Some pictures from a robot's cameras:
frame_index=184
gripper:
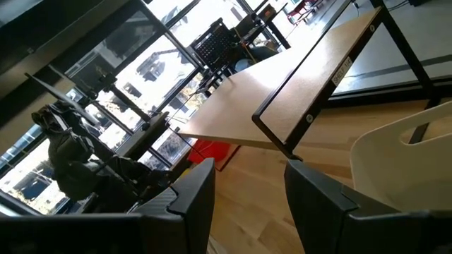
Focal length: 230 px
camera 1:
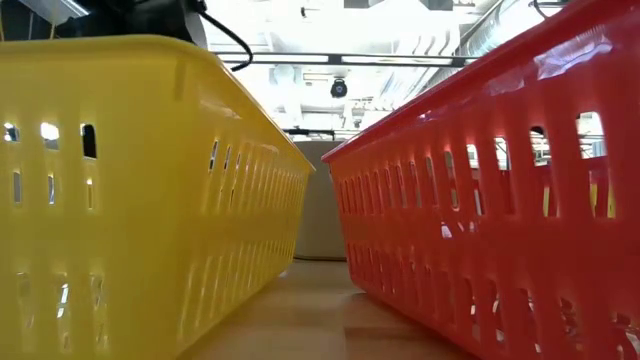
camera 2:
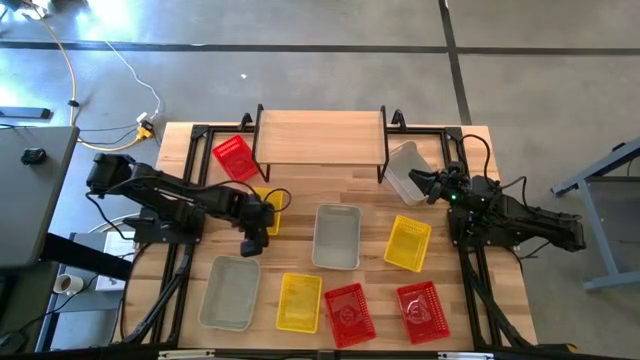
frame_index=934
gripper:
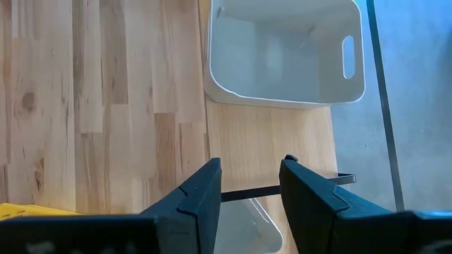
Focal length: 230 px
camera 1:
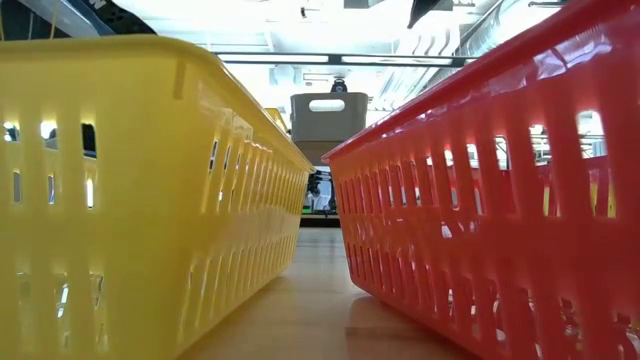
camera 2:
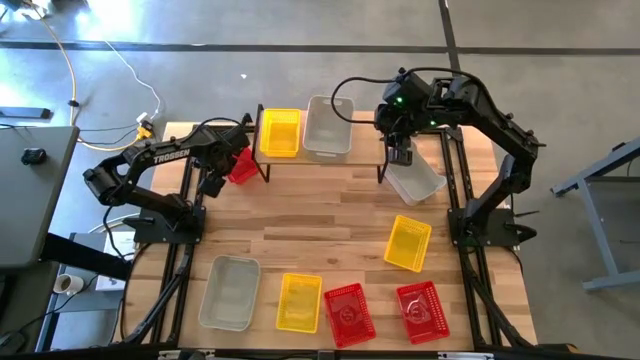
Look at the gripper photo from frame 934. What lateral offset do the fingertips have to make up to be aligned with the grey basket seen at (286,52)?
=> 7.6 cm to the right
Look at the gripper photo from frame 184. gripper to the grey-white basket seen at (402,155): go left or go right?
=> right
